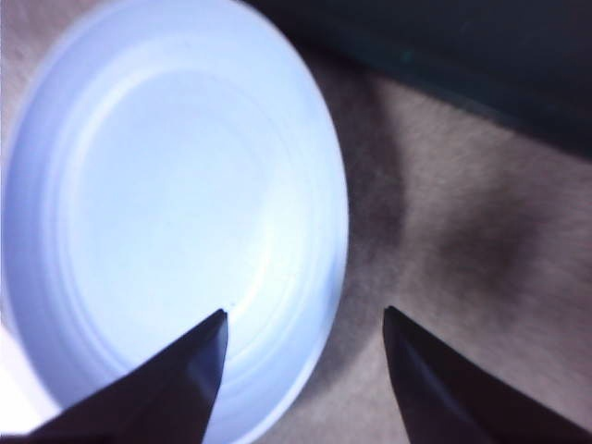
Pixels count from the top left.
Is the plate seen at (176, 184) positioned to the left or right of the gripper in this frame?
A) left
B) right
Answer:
A
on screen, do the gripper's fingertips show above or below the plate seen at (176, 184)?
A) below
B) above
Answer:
A
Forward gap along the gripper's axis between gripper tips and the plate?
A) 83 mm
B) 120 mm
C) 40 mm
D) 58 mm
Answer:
A
